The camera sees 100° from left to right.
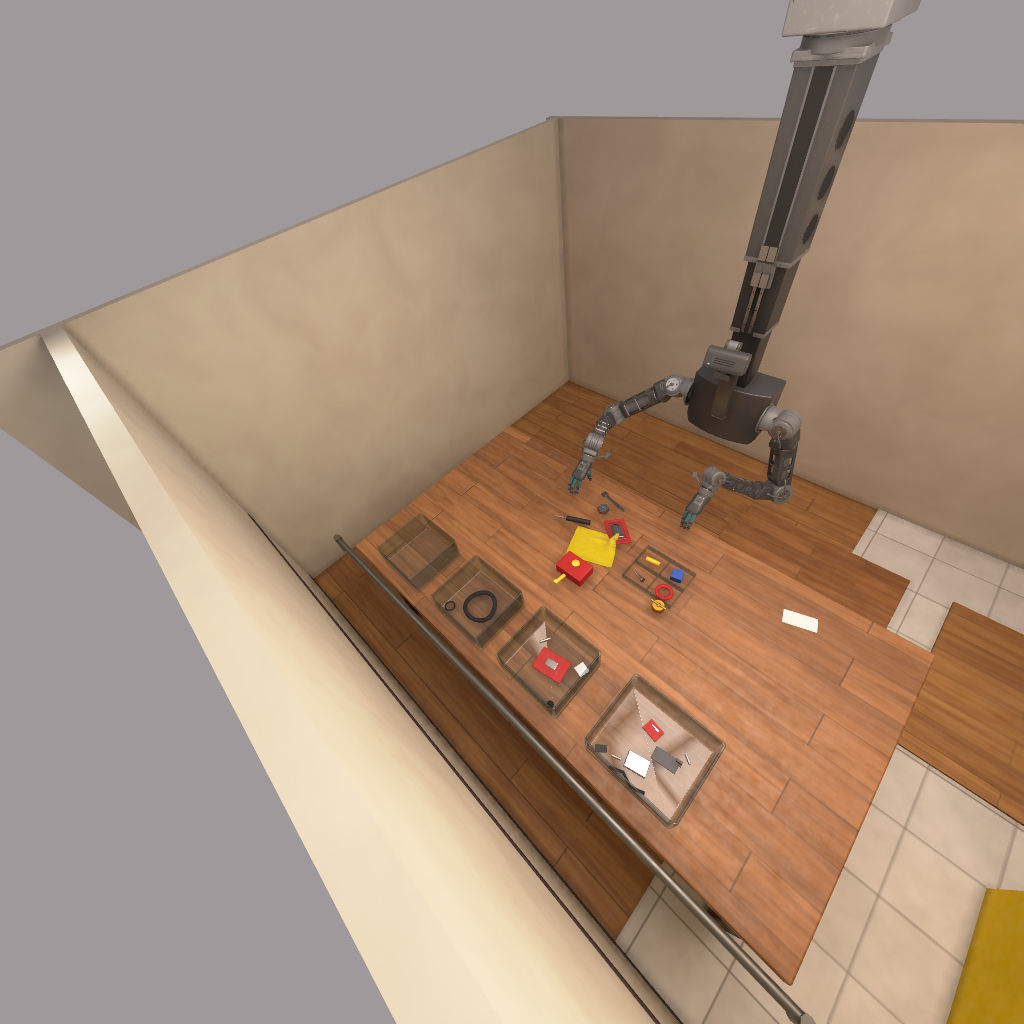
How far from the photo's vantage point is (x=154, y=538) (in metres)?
0.82

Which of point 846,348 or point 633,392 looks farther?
point 633,392

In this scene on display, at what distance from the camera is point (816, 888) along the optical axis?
4.011 ft

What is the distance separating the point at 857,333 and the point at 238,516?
3212mm

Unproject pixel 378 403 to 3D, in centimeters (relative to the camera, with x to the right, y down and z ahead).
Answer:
(-85.7, -69.6, 275.0)

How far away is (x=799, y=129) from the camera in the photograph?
3.859 feet

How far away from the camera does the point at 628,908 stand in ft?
5.86

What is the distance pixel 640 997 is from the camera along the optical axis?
4.013ft

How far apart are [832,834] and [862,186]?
258.4cm

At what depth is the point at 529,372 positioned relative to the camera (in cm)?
366.4

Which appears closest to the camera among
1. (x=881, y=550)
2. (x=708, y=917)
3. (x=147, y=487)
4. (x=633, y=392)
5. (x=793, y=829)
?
(x=147, y=487)

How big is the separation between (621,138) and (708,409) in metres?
1.81

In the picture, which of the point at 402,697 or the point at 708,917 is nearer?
the point at 708,917

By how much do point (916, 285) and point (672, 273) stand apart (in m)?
1.25

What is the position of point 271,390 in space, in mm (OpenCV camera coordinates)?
(-1262, -638, 2250)

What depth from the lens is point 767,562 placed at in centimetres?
264.6

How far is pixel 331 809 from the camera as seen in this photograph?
1.633 feet

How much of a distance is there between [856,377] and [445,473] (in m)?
2.76

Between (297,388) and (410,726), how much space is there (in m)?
1.86

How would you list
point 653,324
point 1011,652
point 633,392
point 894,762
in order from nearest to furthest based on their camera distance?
point 894,762 < point 1011,652 < point 653,324 < point 633,392

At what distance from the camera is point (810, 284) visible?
7.507 ft

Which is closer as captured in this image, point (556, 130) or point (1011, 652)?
point (1011, 652)

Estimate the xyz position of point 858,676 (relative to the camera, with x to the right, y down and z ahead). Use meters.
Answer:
(1.248, 0.592, 1.544)
